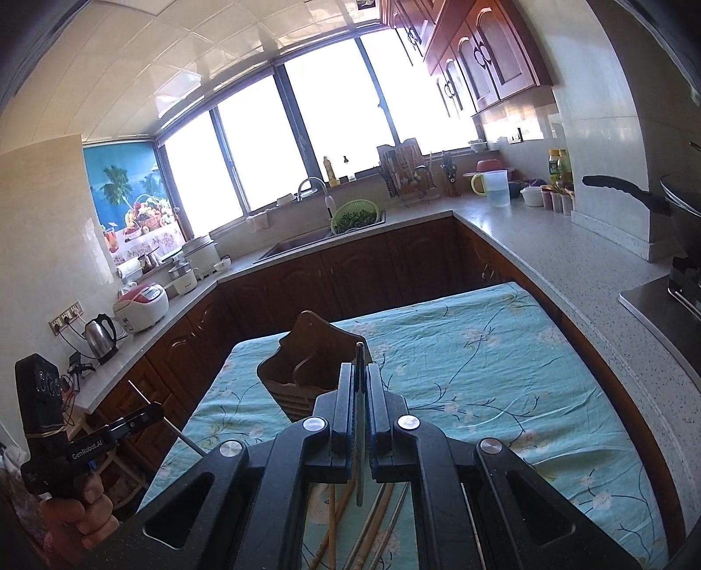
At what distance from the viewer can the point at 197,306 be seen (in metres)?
1.316

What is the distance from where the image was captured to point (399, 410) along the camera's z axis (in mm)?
85

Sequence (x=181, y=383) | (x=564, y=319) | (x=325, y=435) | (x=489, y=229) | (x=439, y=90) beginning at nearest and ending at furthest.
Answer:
(x=325, y=435), (x=564, y=319), (x=489, y=229), (x=181, y=383), (x=439, y=90)

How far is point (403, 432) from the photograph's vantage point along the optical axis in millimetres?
71

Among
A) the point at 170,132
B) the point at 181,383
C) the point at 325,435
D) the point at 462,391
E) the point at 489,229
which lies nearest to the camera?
the point at 325,435

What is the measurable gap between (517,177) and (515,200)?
1.460 feet

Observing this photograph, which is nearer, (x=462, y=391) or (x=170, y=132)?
(x=462, y=391)

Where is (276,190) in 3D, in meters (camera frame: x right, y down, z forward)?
(-0.628, -0.874, 1.947)

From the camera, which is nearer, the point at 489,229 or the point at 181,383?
the point at 489,229

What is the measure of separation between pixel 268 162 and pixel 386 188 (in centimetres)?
97.7

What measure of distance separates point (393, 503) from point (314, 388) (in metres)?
0.174

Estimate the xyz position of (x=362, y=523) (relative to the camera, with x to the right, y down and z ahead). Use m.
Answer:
(0.008, 0.257, 0.233)

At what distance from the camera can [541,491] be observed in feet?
0.134

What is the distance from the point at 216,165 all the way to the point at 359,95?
1289 mm

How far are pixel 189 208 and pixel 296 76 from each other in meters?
1.488

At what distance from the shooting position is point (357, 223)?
1515 millimetres

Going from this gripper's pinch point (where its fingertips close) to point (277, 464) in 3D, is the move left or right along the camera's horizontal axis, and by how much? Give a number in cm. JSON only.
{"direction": "left", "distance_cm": 2.1}

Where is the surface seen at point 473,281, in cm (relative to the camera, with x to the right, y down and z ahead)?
(53.7, -8.8, 115.1)

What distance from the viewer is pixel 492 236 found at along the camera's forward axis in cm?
73.7

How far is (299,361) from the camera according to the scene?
38.0 centimetres

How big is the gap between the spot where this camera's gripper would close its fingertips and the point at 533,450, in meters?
0.280

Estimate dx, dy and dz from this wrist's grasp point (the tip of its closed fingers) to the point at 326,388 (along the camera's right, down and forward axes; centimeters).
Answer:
(-3.9, 7.6, 20.1)

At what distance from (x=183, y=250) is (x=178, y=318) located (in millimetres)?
797

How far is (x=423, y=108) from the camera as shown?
5.062 ft

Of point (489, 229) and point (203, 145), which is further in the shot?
point (203, 145)

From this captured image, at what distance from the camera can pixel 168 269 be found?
1628 millimetres

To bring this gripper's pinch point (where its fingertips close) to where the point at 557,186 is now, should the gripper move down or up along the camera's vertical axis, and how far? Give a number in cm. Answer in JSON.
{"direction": "up", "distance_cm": 47.6}
